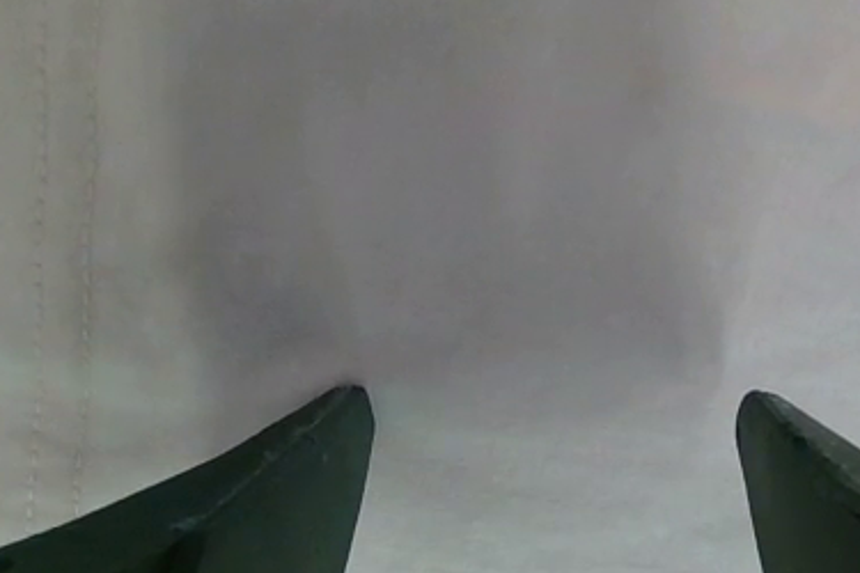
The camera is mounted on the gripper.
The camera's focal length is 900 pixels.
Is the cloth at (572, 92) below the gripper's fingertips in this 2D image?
no

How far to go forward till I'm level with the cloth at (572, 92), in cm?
3.2

